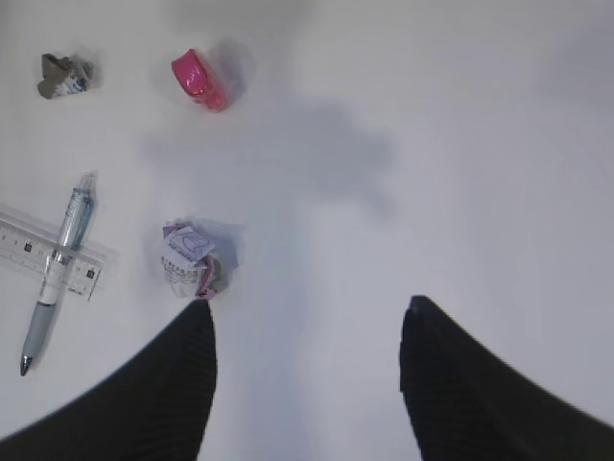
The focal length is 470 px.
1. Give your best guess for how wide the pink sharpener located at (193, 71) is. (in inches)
Around 0.8 inches
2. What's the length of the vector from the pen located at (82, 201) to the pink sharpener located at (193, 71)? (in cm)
Around 12.4 centimetres
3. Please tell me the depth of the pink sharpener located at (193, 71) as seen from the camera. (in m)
Around 0.299 metres
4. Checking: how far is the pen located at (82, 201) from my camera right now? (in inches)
Around 13.2 inches
